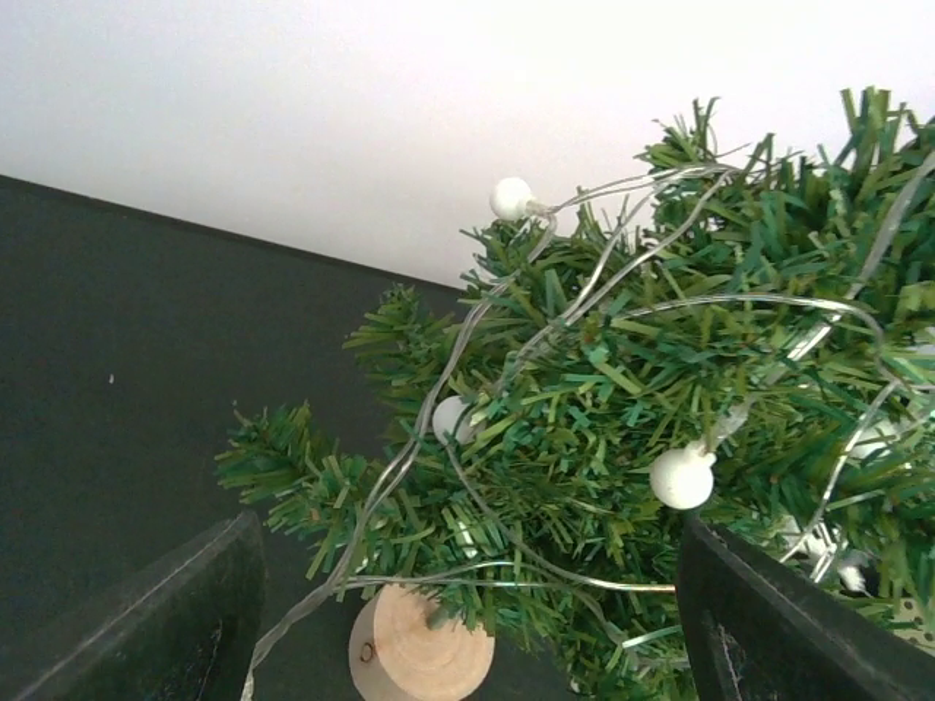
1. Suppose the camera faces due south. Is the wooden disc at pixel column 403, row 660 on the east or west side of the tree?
east
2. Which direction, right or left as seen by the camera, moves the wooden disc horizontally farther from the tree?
left
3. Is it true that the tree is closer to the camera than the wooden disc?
yes
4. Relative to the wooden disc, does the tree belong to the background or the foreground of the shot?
the foreground
